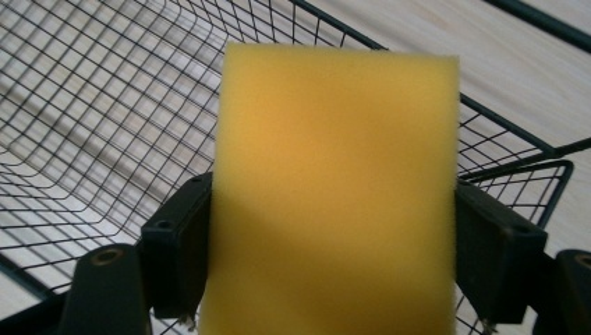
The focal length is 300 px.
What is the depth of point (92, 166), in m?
0.193
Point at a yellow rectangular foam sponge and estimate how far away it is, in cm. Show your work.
Pixel: (331, 237)
Edges: (214, 189), (452, 195)
Apparent span = sqrt((452 - 214)**2 + (195 - 189)**2) = 238 px
Actual span ~ 6.4 cm
Distance from the camera = focal length * actual span / apparent span = 300 * 6.4 / 238 = 8.1 cm
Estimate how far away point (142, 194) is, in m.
0.189
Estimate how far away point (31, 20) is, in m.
0.208
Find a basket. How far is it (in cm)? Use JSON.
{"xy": [112, 63], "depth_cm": 20.3}
